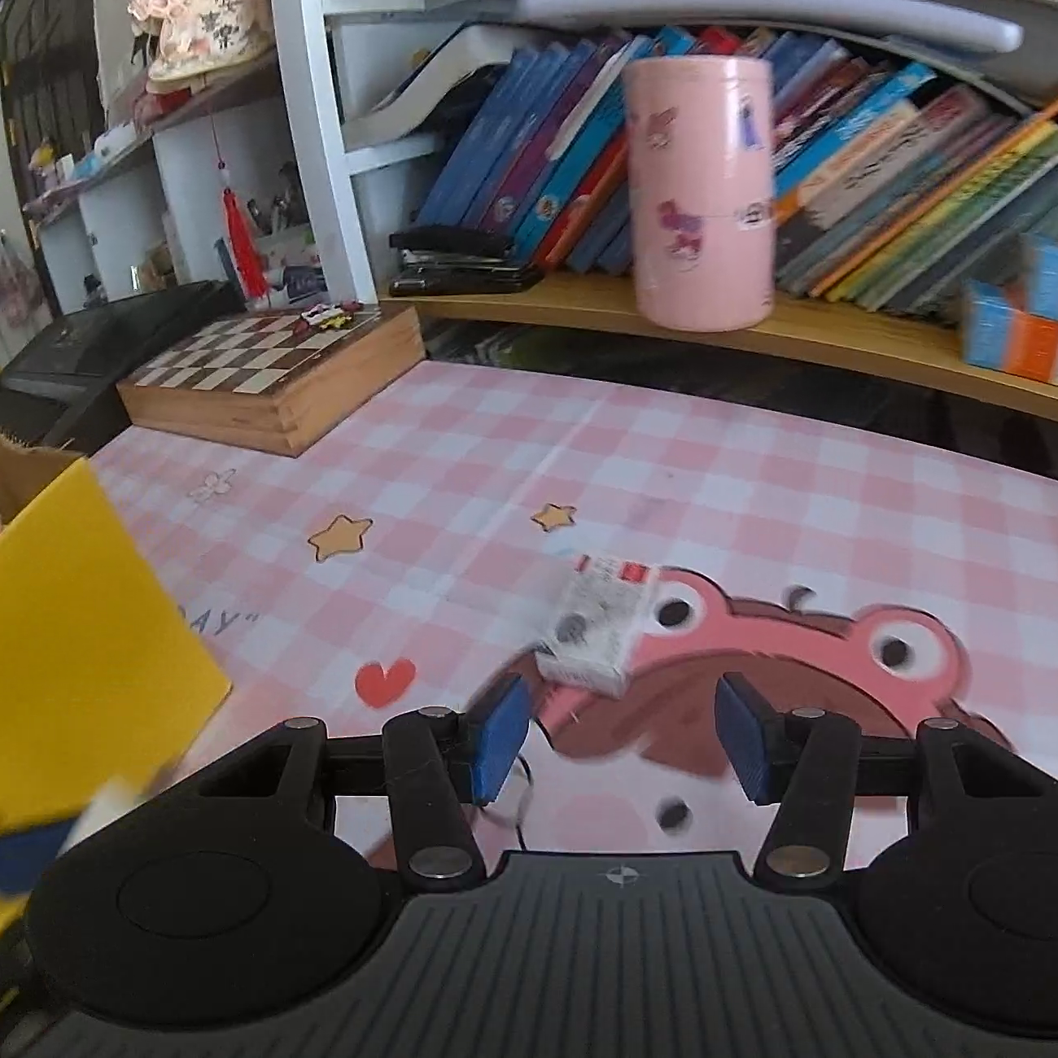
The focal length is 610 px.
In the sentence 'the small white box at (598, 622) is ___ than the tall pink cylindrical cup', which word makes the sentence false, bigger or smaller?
bigger

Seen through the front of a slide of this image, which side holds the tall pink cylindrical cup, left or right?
right

